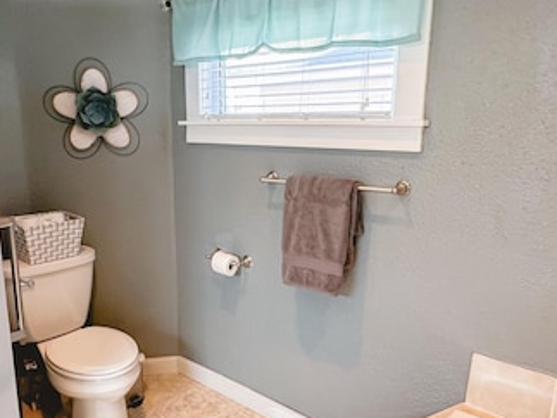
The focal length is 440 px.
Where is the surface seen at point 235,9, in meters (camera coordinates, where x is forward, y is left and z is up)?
(1.77, 0.18, 0.79)

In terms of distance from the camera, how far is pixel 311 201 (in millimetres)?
1642

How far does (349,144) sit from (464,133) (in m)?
0.39

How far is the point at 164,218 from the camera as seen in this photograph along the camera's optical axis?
2.27m

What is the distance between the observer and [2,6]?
1825mm

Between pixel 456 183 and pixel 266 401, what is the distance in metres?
1.36

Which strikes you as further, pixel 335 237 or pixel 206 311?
pixel 206 311

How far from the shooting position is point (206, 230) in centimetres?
215

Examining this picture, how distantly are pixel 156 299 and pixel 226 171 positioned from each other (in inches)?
33.8

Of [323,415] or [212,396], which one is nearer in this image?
[323,415]

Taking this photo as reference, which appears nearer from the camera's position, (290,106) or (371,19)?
(371,19)

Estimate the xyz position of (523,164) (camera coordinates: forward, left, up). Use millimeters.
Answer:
(1300, -702, 124)

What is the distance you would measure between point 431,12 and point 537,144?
0.51 m

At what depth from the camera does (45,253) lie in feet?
6.01

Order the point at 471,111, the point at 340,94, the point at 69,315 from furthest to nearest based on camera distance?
the point at 69,315 → the point at 340,94 → the point at 471,111

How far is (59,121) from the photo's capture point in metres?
1.98

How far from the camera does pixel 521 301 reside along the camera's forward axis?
53.0 inches

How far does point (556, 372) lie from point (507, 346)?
136 mm

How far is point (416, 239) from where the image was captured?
4.99ft

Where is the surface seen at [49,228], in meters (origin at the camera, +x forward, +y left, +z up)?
(1.82, 0.99, -0.09)

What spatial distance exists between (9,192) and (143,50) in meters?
0.90

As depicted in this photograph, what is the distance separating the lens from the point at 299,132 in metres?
1.73

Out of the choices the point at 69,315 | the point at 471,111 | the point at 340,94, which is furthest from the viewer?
the point at 69,315
